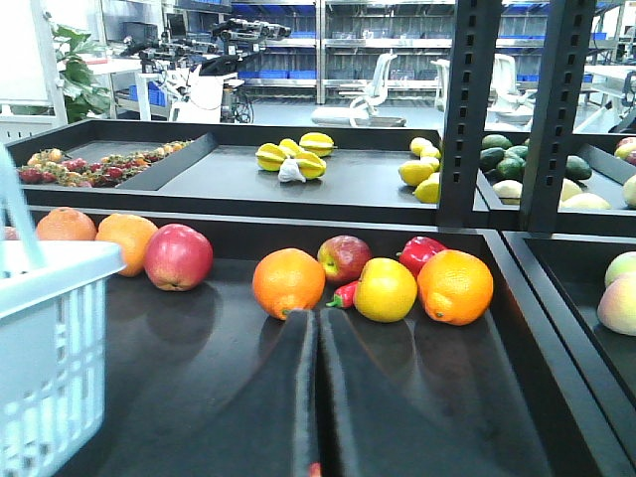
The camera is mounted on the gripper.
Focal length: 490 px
Could you tell me whether the red apple at pixel (177, 262) would fit into a gap 2in wide? True or false? False
